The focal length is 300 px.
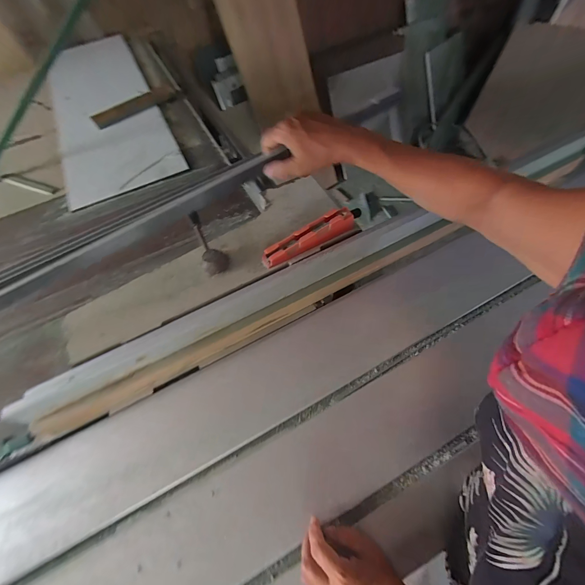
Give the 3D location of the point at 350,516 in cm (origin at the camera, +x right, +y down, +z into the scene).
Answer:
(7.8, 30.2, 40.1)

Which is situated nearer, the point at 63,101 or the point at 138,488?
the point at 138,488

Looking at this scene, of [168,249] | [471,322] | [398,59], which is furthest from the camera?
[398,59]

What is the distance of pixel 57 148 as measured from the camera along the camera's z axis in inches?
32.60

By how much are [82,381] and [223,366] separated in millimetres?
204

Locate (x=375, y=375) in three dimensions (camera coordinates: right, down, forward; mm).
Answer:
(139, 139, 501)

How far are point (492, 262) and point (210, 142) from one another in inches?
29.28

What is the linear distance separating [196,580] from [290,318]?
1.249 feet

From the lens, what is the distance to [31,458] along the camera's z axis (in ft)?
1.507

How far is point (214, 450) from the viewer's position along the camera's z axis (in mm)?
454

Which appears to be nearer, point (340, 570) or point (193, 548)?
point (340, 570)

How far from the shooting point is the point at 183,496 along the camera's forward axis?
426mm

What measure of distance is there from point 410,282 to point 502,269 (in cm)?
16.0

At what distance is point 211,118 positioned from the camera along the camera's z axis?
0.959 m

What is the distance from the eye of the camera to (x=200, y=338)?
1.628 feet

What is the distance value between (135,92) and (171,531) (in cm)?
114.2

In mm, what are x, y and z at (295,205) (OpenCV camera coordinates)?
(7, -181, 620)

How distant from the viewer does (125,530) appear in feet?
1.349

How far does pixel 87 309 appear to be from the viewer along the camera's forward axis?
1.677ft

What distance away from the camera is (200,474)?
441 millimetres

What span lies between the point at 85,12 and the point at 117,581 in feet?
4.829

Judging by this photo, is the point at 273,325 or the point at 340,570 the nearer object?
the point at 340,570

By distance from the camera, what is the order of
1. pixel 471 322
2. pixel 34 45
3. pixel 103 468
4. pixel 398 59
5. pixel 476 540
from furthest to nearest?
1. pixel 398 59
2. pixel 34 45
3. pixel 471 322
4. pixel 103 468
5. pixel 476 540
